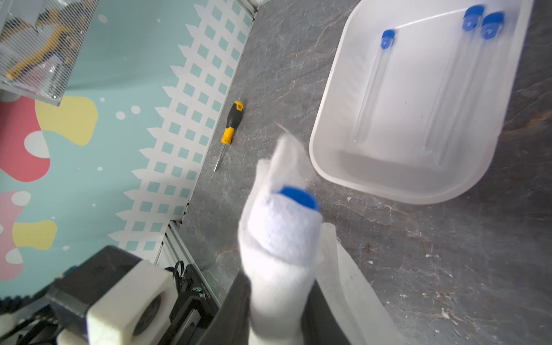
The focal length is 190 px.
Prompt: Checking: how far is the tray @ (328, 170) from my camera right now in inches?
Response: 9.3 in or so.

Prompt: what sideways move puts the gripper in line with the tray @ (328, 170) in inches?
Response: Roughly 2.7 in to the right for the tray @ (328, 170).

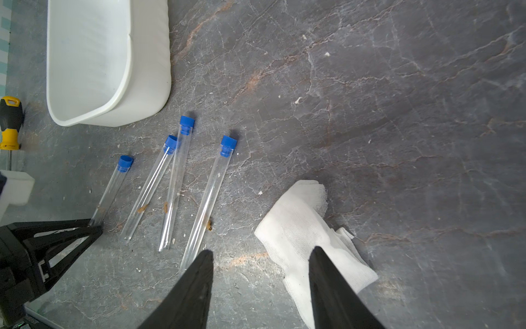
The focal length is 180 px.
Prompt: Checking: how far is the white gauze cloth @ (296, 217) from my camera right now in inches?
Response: 5.8 in or so.

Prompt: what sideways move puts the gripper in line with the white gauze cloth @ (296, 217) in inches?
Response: Roughly 1.2 in to the right for the white gauze cloth @ (296, 217).

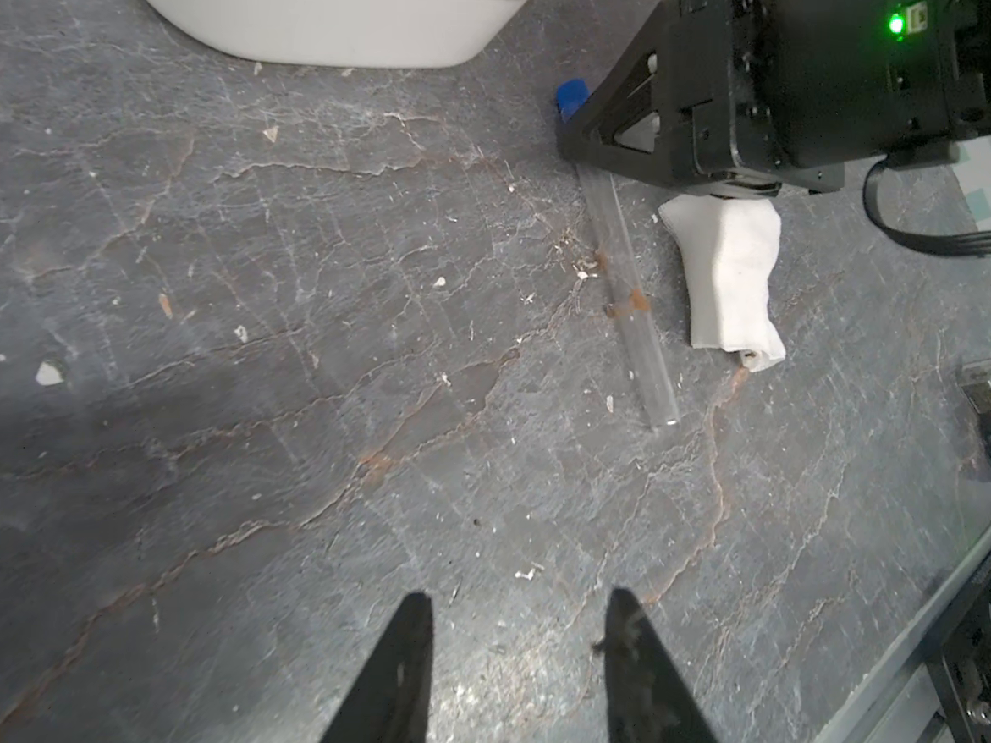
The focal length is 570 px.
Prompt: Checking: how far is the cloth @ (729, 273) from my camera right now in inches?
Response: 10.6 in or so.

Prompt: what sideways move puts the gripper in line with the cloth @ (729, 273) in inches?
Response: Roughly 4.1 in to the right for the cloth @ (729, 273).

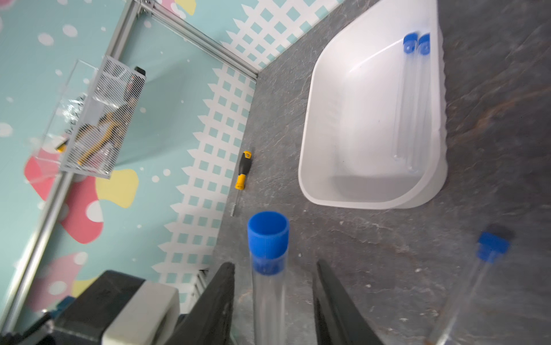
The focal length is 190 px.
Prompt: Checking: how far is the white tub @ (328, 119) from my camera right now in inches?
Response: 12.6 in or so.

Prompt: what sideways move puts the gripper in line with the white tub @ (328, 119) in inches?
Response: Roughly 3.6 in to the right for the white tub @ (328, 119).

